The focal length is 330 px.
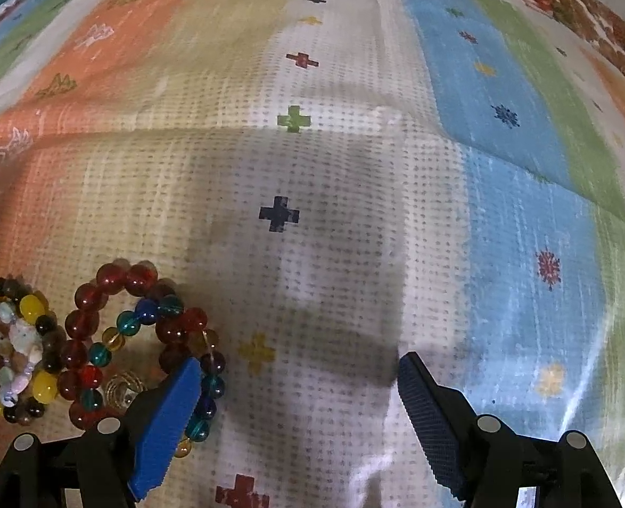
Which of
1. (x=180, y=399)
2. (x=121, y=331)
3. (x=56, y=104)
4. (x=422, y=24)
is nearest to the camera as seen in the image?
(x=180, y=399)

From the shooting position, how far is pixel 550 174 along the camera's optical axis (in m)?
0.169

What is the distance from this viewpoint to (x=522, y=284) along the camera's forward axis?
134 mm

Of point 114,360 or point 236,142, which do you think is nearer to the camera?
point 114,360

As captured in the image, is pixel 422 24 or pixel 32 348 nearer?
pixel 32 348

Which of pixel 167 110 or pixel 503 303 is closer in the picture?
pixel 503 303

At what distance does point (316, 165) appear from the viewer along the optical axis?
144 millimetres

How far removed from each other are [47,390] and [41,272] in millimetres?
55

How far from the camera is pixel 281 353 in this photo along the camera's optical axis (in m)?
0.114

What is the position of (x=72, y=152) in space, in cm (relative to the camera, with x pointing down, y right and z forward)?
(-5.9, -13.1, 13.9)

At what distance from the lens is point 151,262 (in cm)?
12.2

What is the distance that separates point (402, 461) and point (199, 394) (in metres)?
0.079

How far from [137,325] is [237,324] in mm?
39

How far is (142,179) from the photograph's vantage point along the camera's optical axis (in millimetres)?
136

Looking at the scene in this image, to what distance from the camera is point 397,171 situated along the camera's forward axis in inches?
5.78

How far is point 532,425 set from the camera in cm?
11.2

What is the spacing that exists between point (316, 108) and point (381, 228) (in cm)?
7.4

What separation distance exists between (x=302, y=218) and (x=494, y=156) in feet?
0.360

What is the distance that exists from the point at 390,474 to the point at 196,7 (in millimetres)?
334

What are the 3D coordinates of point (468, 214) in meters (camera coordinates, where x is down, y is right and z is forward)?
(-0.020, 0.074, 0.142)

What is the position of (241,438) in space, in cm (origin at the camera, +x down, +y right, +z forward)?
(6.5, -2.5, 10.1)

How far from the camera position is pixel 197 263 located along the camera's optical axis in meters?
0.124

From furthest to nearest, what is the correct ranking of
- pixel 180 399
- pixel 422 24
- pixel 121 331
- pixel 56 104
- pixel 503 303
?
pixel 422 24 → pixel 56 104 → pixel 503 303 → pixel 121 331 → pixel 180 399
